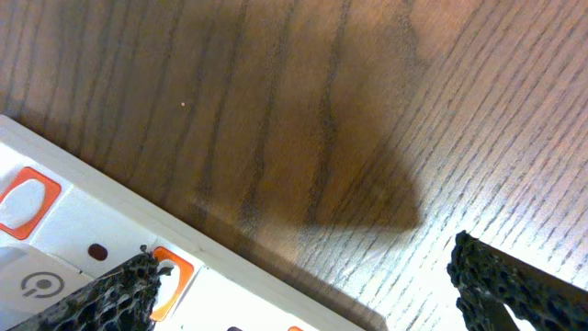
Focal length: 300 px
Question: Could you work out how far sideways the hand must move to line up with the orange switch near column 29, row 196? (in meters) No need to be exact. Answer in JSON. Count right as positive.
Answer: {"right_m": -0.09}

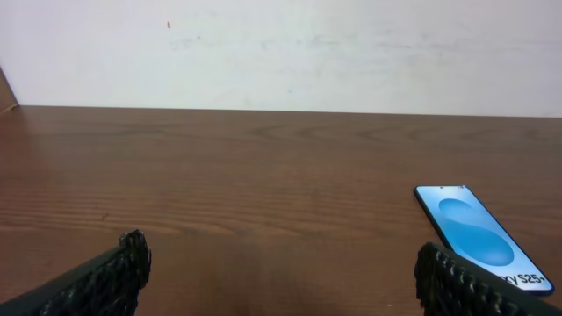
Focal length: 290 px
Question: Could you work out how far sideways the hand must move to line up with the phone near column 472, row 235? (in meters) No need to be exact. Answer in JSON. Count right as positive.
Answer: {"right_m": 0.21}

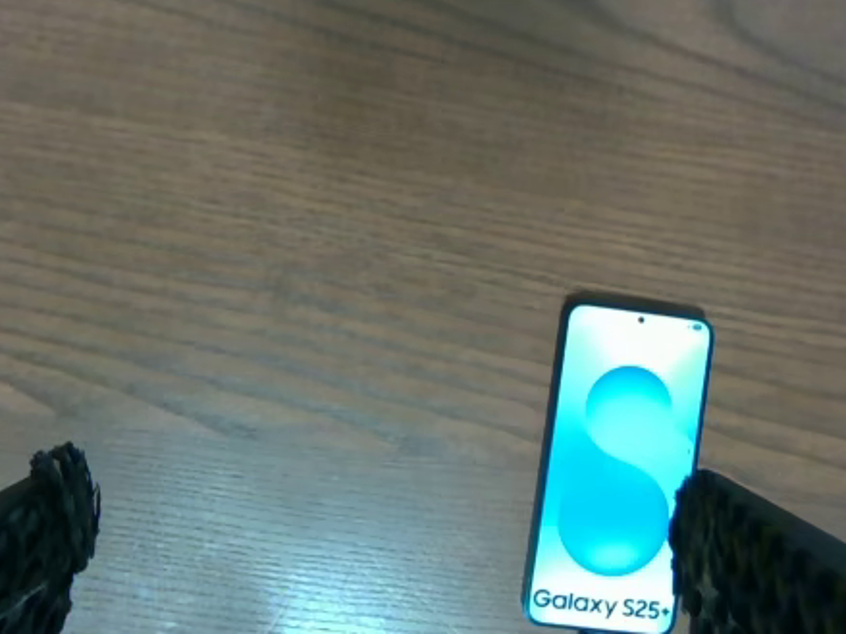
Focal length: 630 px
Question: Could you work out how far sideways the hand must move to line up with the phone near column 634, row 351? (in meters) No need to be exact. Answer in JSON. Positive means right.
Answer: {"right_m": 0.12}

